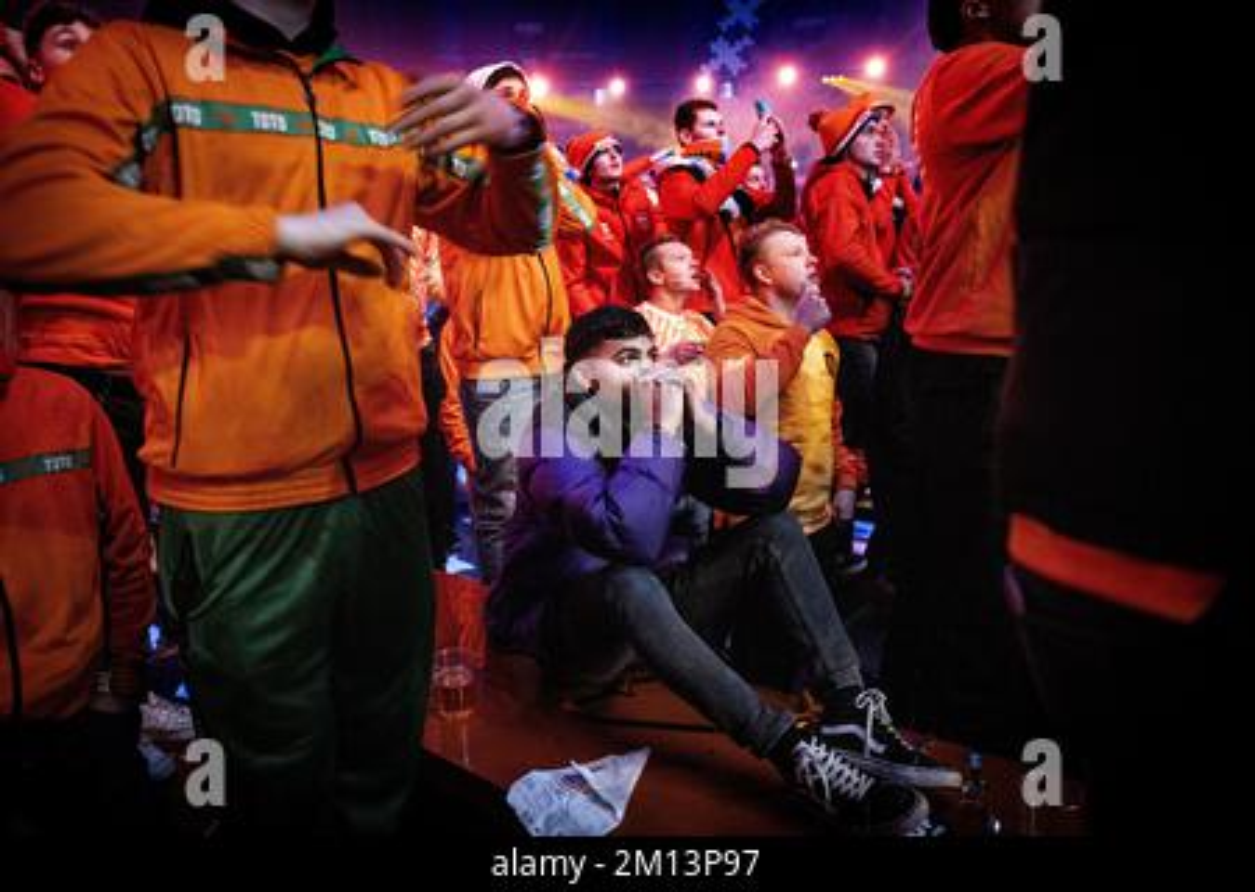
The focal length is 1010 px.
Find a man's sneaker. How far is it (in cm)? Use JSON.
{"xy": [854, 793], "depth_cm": 174.1}
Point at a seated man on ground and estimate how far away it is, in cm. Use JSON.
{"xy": [679, 592], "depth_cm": 220.7}
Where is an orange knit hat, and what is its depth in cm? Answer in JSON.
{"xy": [846, 124], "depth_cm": 333.5}
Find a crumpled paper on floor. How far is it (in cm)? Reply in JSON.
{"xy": [578, 795], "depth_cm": 187.1}
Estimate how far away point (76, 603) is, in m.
1.602
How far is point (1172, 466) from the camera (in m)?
0.968
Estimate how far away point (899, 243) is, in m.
3.498
